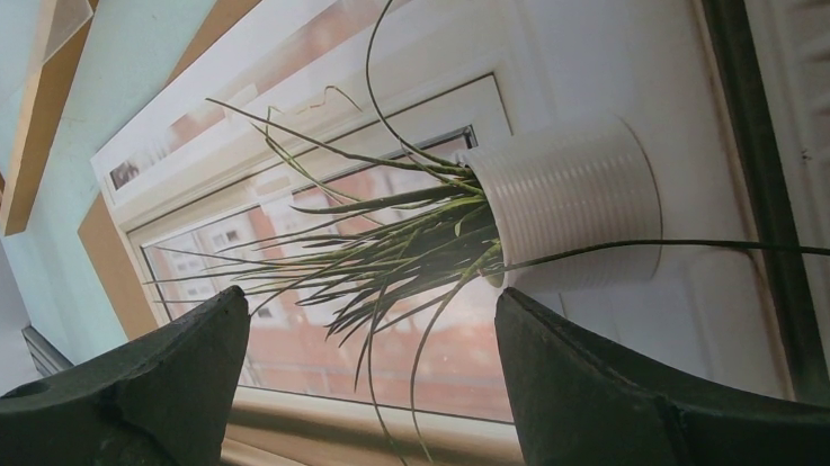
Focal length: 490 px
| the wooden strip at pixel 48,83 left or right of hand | left |
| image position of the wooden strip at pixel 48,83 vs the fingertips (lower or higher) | higher |
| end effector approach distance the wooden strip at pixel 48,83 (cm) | 19 |
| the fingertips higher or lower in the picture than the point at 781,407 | higher |
